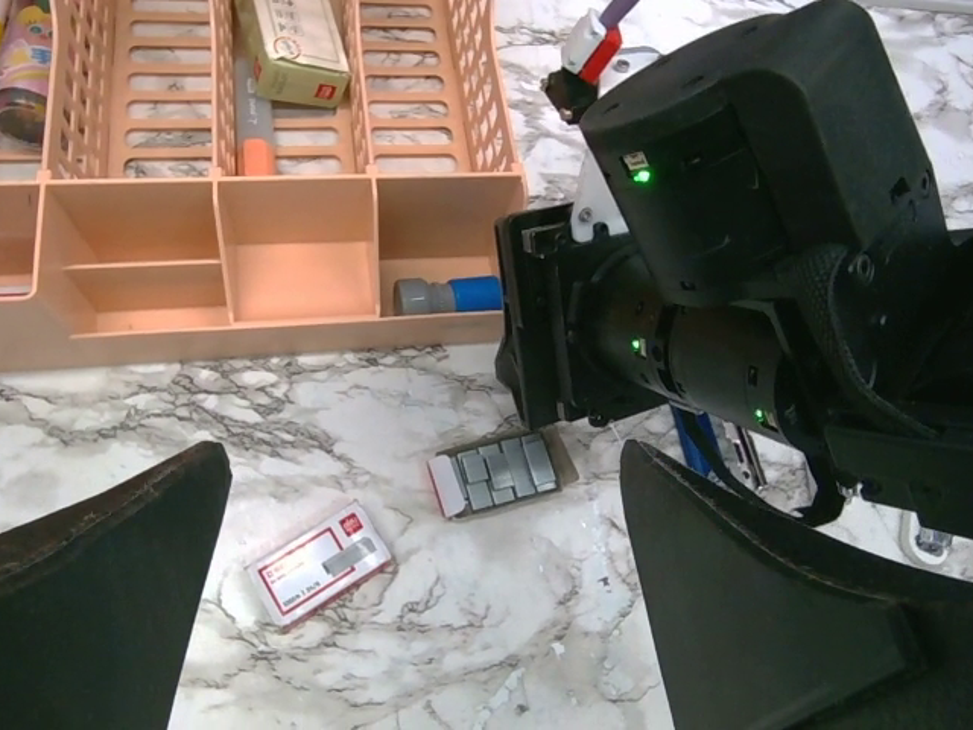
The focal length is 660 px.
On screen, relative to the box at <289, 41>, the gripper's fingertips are lower.
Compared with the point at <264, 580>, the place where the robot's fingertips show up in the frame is higher.
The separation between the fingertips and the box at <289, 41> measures 37 cm.
